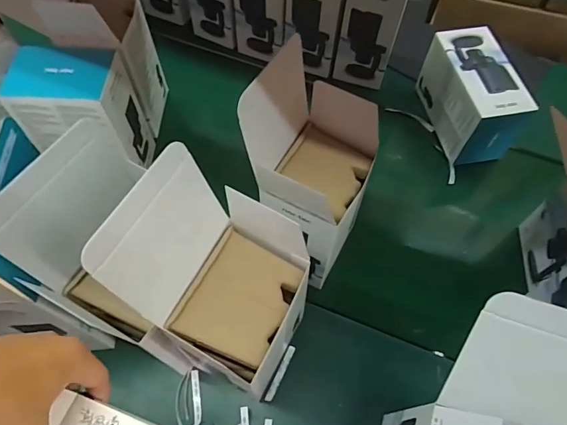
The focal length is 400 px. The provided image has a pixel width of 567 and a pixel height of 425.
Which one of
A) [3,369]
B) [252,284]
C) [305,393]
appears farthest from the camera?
[305,393]

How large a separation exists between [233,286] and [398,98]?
65.2 cm

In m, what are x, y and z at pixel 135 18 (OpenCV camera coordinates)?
(-0.257, -0.338, 0.722)

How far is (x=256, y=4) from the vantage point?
0.87 metres

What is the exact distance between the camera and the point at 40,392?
0.26m

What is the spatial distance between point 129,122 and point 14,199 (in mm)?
383

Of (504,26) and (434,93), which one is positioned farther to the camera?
(504,26)

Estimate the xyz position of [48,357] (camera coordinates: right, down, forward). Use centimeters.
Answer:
(-15.4, 9.6, 26.9)

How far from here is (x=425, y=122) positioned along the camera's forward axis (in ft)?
2.95

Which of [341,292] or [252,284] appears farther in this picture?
[341,292]

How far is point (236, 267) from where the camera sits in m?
0.48

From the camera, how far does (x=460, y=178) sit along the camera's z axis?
0.82 meters

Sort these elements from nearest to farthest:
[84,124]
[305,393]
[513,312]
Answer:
[513,312] → [84,124] → [305,393]

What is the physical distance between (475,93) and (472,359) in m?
0.55

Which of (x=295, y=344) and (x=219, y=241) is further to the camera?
(x=295, y=344)

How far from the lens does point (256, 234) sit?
1.568 feet

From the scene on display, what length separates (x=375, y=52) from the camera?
0.86 metres

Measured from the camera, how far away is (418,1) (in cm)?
134.3

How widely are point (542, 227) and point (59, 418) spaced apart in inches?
28.99

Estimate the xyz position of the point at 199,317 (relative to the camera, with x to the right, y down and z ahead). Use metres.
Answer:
(-0.095, 0.120, 0.456)

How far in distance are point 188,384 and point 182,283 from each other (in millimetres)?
253

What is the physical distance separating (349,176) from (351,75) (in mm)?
466

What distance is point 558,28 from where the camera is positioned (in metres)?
0.99
